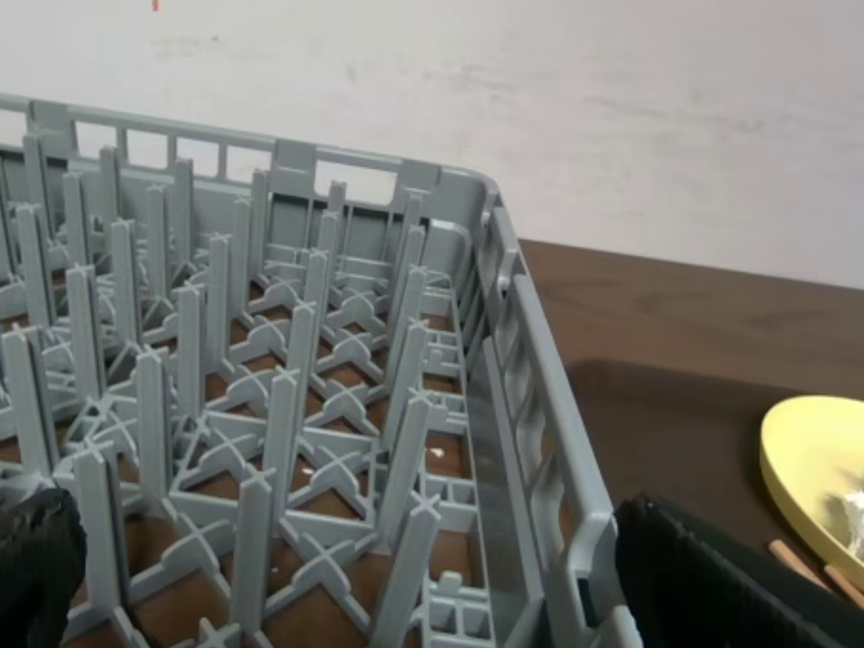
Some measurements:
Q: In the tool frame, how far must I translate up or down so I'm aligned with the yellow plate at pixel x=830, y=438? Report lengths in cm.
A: down: 17.4
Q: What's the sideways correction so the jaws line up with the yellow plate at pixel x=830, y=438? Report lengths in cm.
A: right: 31.0
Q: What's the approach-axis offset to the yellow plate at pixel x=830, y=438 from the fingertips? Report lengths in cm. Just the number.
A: 24.4
